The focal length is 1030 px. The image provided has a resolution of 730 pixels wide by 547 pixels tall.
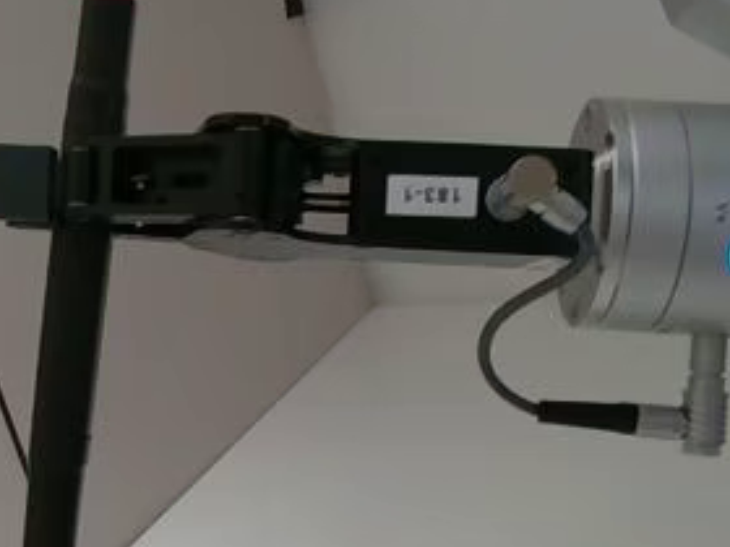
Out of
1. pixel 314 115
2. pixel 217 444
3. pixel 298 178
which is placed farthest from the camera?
pixel 314 115

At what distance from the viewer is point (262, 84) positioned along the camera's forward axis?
2.387 ft

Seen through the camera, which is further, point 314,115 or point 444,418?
point 314,115

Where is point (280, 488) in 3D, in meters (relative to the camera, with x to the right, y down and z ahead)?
(-0.051, 0.130, 0.612)

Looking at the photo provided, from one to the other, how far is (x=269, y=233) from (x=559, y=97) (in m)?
0.527

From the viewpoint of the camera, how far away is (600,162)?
0.829 feet

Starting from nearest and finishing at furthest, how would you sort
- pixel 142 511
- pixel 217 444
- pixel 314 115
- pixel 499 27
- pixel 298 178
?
pixel 298 178
pixel 142 511
pixel 217 444
pixel 499 27
pixel 314 115

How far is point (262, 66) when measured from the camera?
28.69 inches

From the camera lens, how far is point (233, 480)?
626 mm

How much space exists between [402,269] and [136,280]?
12.26 inches

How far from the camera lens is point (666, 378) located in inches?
26.44

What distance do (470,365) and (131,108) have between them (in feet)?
0.984

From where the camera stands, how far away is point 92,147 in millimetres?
231

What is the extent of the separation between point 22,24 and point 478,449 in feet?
1.158

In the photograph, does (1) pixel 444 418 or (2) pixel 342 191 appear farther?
(1) pixel 444 418

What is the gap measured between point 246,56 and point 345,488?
0.305 meters

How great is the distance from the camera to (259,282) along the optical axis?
2.336ft

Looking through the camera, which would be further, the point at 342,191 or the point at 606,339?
the point at 606,339

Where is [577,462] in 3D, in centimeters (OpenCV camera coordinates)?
(11.7, 10.6, 58.5)

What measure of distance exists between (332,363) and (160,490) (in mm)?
206

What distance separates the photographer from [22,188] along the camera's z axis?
232 millimetres

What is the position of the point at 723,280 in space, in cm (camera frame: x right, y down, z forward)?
(8.2, 0.2, 24.9)

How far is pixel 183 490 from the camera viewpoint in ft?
2.045
